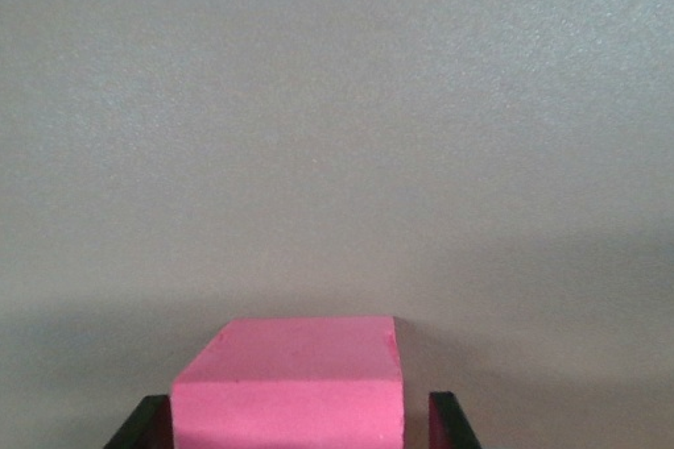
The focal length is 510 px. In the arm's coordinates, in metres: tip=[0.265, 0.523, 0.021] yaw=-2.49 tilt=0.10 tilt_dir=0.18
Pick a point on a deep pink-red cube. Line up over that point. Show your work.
Deep pink-red cube: at (290, 411)
Going straight down, the gripper lands at: (301, 406)
Gap right in the image ~ 0.002 m
Gap up in the image ~ 0.014 m
Image right, in the arm's axes = (cos(yaw), sin(yaw)) = (cos(-2.49), sin(-2.49)) = (-0.795, -0.606)
Image up, in the arm's axes = (-sin(yaw), cos(yaw)) = (0.606, -0.795)
Move = gap right * image right + gap up * image up = 0.002 * (-0.795, -0.606) + 0.014 * (0.606, -0.795) = (0.007, -0.012) m
Target = tip + move = (0.265, 0.523) + (0.007, -0.012) = (0.272, 0.511) m
Distance to move = sqrt(0.007**2 + (-0.012)**2) = 0.014 m
Lined up before moving (within 0.02 m)? 0.014 < 0.02, so yes
